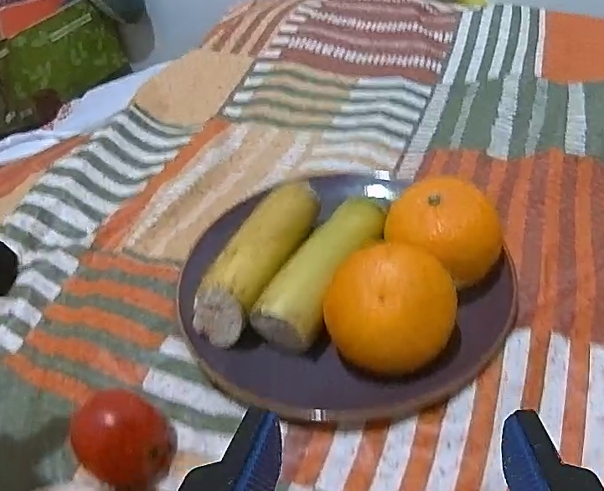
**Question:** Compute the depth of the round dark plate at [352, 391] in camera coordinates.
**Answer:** ~0.243 m

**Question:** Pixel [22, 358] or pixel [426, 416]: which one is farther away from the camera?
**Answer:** Pixel [22, 358]

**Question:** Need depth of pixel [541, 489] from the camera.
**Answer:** ~0.080 m

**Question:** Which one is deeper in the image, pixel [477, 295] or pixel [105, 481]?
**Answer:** Pixel [477, 295]

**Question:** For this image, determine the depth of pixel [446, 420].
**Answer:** ~0.224 m

